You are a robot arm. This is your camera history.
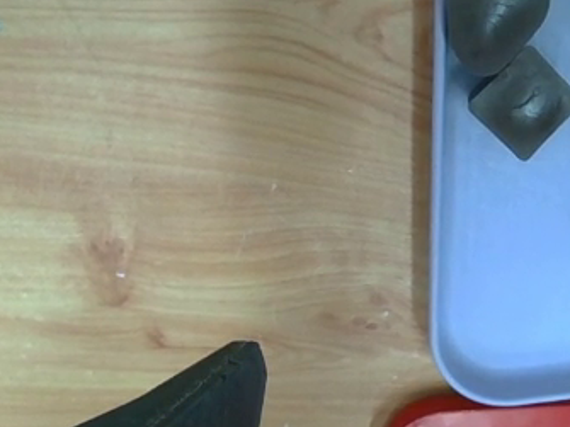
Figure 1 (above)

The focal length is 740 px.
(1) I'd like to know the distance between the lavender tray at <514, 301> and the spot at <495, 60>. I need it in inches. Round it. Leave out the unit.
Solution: 4
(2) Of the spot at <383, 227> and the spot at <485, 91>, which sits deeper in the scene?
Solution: spot at <383, 227>
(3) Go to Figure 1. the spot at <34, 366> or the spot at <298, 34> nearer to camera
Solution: spot at <298, 34>
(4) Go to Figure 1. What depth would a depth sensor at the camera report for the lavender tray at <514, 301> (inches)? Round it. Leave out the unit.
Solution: 10
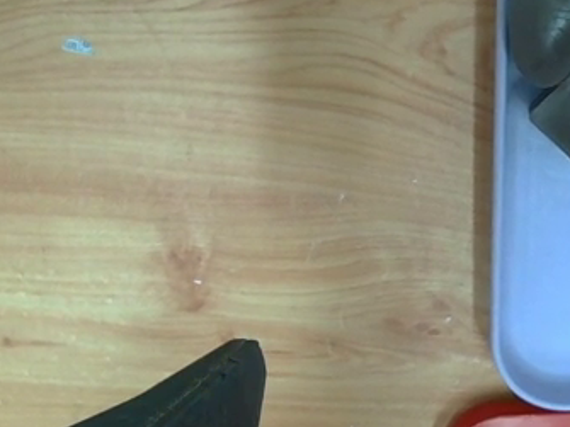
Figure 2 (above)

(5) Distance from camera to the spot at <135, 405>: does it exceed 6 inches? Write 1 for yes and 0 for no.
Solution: 0
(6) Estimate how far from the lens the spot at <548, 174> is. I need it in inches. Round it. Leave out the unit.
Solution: 10
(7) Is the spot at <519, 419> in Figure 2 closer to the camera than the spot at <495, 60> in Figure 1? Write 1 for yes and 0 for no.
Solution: 0
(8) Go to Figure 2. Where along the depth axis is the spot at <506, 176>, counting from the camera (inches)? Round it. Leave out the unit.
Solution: 10
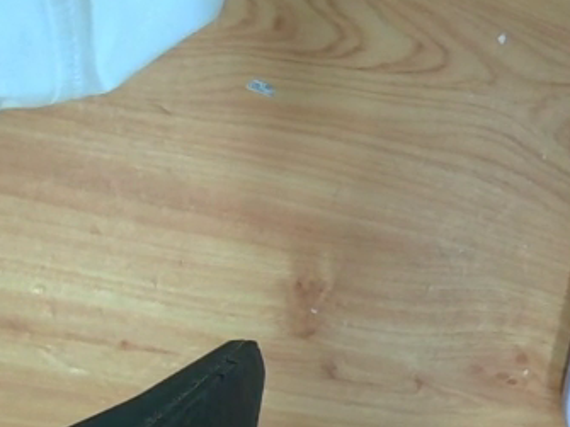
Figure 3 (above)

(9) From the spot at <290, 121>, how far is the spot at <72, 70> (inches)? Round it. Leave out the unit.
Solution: 3
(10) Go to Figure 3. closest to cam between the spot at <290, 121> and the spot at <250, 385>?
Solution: spot at <250, 385>
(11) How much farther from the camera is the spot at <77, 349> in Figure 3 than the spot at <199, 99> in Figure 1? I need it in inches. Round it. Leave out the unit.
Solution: 2
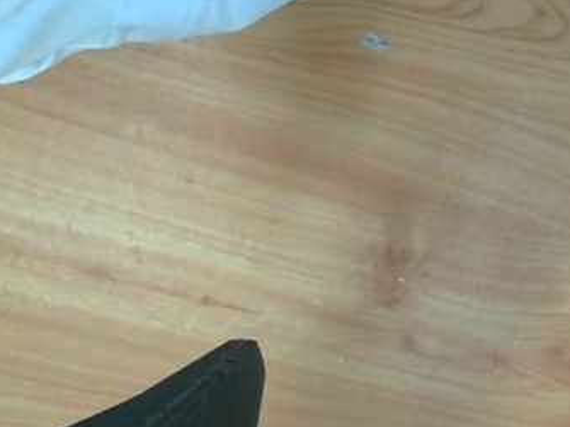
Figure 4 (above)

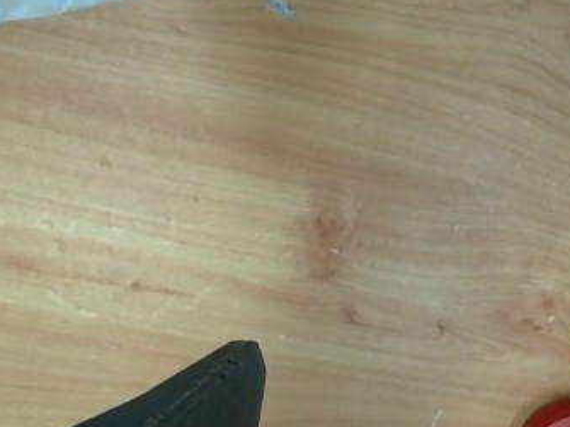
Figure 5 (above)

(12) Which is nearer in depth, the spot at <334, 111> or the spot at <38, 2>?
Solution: spot at <38, 2>
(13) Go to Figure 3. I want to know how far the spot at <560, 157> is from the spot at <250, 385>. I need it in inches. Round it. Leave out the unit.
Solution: 7
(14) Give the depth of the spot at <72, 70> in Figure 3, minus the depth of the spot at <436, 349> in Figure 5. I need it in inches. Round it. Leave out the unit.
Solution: -3
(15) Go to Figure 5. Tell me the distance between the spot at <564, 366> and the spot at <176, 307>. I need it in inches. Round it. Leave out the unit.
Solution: 6
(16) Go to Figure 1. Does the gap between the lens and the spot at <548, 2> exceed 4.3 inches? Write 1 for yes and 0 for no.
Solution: 1
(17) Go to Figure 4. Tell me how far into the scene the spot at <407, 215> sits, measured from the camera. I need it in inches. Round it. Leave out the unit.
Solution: 10
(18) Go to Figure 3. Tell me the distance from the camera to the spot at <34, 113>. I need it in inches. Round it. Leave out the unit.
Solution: 10
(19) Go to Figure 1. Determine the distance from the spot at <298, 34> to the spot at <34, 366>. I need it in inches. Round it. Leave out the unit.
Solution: 6
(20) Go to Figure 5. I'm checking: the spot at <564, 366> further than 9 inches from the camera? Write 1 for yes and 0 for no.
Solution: 1
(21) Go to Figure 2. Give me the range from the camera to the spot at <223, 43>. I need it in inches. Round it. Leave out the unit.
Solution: 9
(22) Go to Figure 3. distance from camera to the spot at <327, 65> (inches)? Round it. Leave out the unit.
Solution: 10
